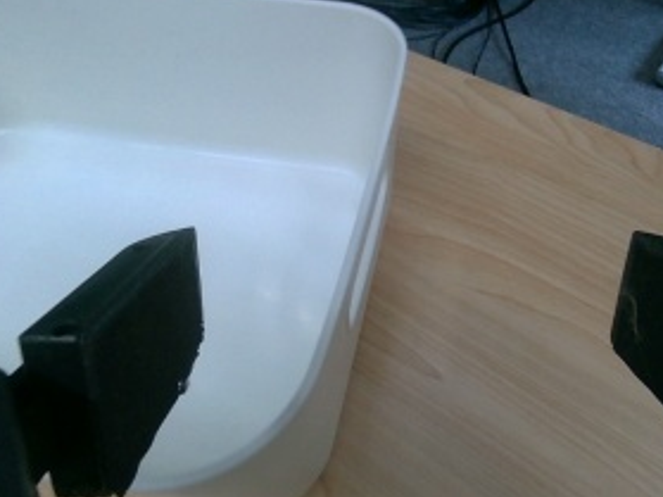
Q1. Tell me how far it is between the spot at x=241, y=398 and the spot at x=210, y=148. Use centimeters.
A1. 15.3 centimeters

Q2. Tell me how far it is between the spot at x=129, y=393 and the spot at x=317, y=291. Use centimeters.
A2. 17.7 centimeters

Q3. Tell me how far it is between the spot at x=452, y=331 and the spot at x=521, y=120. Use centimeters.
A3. 15.3 centimeters

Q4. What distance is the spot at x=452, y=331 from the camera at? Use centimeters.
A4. 22.9 centimeters

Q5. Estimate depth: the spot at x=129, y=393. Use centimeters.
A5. 7.1 centimeters

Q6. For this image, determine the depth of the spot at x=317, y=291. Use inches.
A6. 9.7 inches

